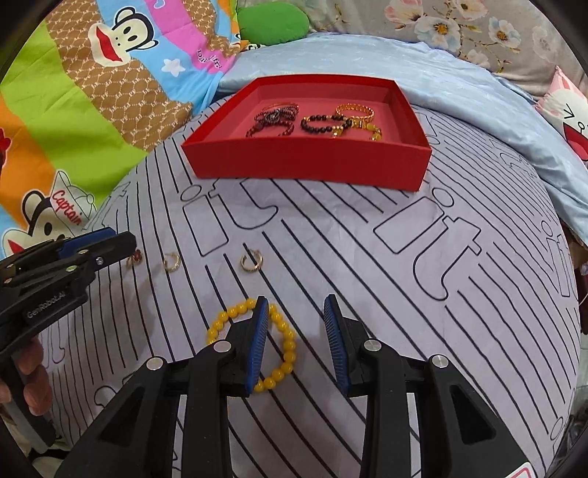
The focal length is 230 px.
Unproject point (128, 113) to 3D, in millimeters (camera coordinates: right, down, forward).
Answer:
(-336, -269, 306)

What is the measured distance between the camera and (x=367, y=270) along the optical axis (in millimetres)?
159

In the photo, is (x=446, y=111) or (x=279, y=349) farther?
(x=446, y=111)

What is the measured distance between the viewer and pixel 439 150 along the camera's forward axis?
23.0cm

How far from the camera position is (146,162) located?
29.1 cm

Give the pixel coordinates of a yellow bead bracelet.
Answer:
(287, 346)

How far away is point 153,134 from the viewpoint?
337 millimetres

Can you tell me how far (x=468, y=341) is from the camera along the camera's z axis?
0.117m

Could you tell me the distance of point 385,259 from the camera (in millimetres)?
161

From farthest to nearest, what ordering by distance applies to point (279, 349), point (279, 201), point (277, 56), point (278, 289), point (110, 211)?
point (277, 56)
point (110, 211)
point (279, 201)
point (278, 289)
point (279, 349)

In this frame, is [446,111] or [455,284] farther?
[446,111]

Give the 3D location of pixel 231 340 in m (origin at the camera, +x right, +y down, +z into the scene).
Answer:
(-0.026, 0.038, 0.085)

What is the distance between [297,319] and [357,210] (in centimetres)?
10.4

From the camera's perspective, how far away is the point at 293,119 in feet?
0.949

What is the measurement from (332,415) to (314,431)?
0.015 meters

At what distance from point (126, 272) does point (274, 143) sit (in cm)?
19.1

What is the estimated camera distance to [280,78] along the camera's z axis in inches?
12.46

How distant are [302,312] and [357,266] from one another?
52mm

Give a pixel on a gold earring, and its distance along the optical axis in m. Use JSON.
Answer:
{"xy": [171, 262], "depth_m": 0.183}

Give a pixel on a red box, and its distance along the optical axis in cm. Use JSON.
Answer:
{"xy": [304, 161], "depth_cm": 19.4}
